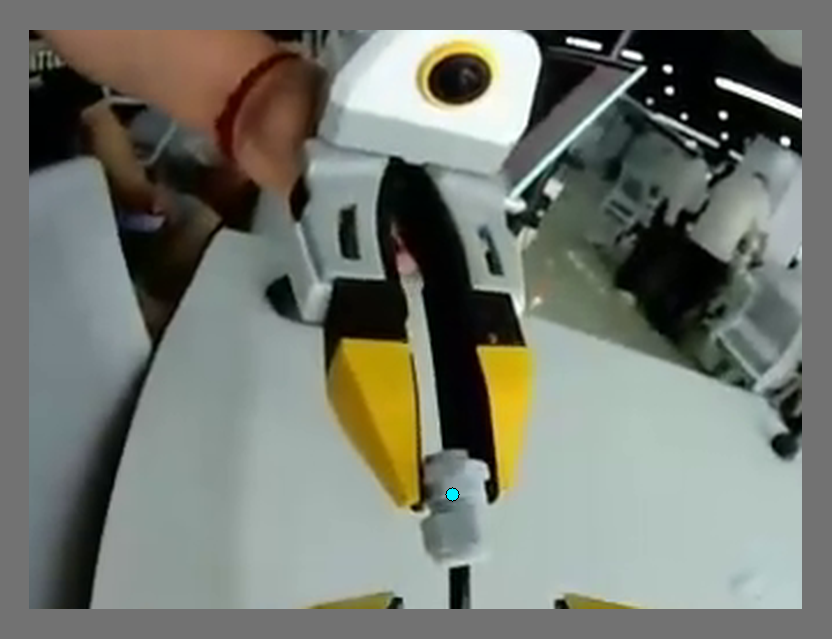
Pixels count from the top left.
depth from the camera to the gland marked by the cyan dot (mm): 129
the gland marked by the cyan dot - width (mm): 17
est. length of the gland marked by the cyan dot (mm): 32
